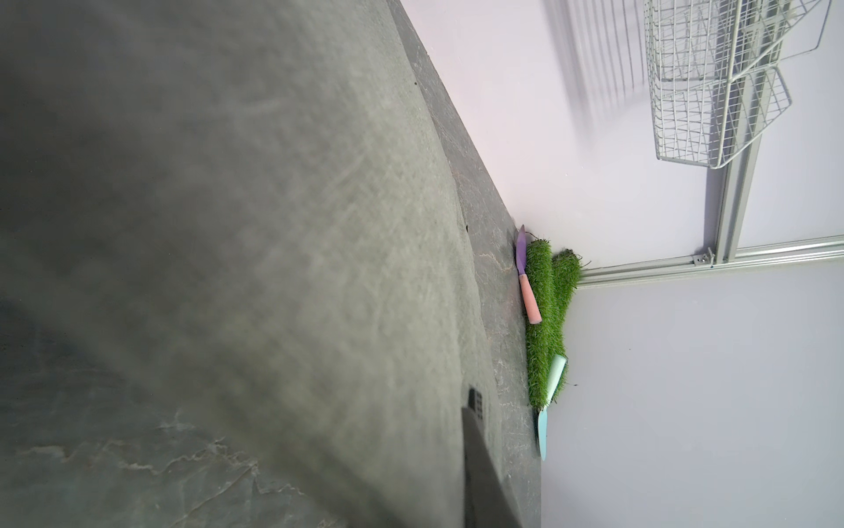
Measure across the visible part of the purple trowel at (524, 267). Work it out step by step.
Actual span ~ 18.8 cm
Edge pixels: (518, 234), (535, 323)
Span in pixels = sqrt((535 - 518)**2 + (323 - 234)**2) = 91 px
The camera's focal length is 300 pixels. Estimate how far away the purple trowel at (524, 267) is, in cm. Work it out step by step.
Depth = focal length * actual span / span in pixels = 300 * 18.8 / 91 = 62.0 cm
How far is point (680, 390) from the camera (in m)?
0.62
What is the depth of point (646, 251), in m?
0.72
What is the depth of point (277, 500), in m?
0.18
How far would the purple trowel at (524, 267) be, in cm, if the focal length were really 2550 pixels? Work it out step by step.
Depth = focal length * actual span / span in pixels = 2550 * 18.8 / 91 = 526.8 cm
